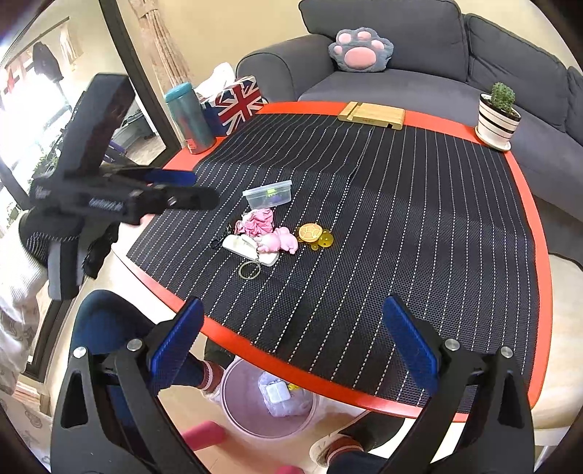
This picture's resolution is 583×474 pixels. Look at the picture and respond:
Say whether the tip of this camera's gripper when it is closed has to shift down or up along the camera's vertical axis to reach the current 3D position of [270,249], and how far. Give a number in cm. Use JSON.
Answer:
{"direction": "up", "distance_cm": 2.3}

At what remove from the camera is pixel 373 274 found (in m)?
0.209

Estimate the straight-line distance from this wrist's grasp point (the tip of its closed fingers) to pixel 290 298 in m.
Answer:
0.087

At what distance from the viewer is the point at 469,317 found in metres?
0.155

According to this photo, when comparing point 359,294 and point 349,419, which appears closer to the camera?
point 359,294

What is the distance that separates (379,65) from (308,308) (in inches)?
38.47

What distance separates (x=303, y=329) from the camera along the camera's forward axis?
19.2 centimetres

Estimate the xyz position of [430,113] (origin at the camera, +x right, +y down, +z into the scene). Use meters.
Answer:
(0.372, -0.327, 0.449)

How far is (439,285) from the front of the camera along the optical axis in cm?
18.3

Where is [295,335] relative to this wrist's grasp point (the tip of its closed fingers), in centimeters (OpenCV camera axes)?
(0.3, 5.3, 6.0)

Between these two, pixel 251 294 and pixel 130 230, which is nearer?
pixel 251 294

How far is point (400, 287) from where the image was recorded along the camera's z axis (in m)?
0.194

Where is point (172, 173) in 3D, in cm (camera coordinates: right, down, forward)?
(-13.3, -7.0, 22.0)

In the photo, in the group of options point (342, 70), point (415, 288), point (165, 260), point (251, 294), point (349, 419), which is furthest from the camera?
point (342, 70)

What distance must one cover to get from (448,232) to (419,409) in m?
0.189

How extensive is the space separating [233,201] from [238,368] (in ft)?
1.220

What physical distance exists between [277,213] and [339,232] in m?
0.084

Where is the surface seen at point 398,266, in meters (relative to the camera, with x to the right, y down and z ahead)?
(0.108, 0.030, 0.207)

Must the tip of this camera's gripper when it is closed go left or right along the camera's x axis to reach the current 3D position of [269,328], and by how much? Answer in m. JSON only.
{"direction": "left", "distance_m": 0.021}

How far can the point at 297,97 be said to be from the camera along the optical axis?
656 millimetres

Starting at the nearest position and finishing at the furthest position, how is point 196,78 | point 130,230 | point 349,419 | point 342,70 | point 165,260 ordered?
point 165,260 < point 130,230 < point 349,419 < point 342,70 < point 196,78

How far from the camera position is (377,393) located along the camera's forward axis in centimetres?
14.2

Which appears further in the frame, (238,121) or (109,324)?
(238,121)

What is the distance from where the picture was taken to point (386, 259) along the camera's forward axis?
0.215m

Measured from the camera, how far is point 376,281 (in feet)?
0.669

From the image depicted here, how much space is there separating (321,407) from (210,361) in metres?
0.341

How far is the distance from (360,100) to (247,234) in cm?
54.9
